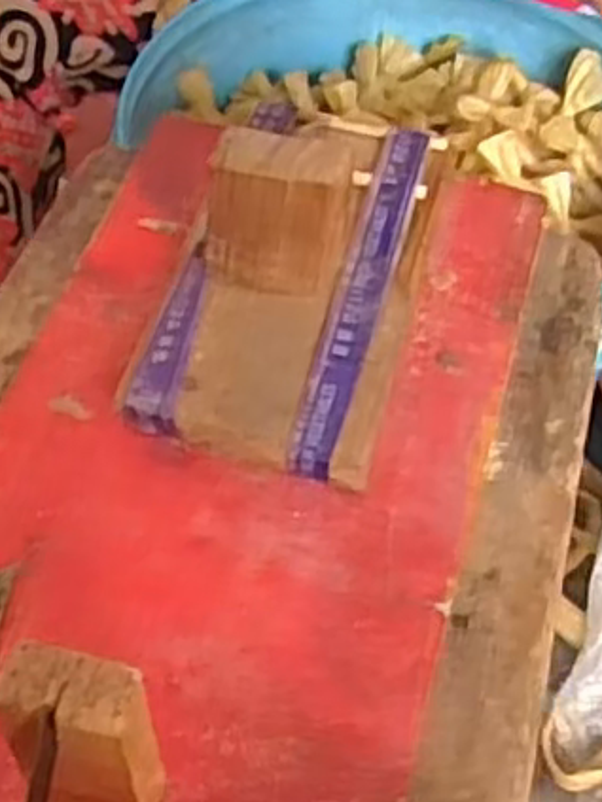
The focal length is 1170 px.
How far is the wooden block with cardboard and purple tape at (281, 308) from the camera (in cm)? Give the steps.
Opposite edges: (335, 126), (239, 462)
Physical size ≈ 11.9 cm
Size in the image = √((335 - 239)² + (462 - 126)²) = 349 px
Depth = focal length × physical size / size in the image = 1170 × 11.9 / 349 = 39.9 cm
